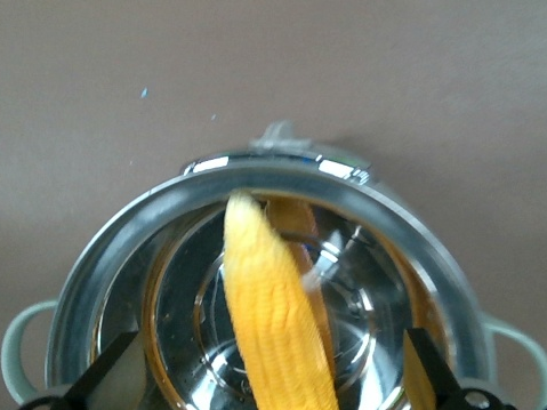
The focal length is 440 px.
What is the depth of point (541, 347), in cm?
33.6
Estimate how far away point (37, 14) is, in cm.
37.6
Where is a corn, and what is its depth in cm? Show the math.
Location: (274, 345)
Edges: (234, 334), (312, 310)
Apparent size = sqrt((312 - 234)^2 + (334 - 310)^2) = 82 px
Real size ≈ 3.6 cm
Depth = focal length * real size / apparent size = 440 * 3.6 / 82 = 19.3 cm
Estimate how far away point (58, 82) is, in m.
0.38
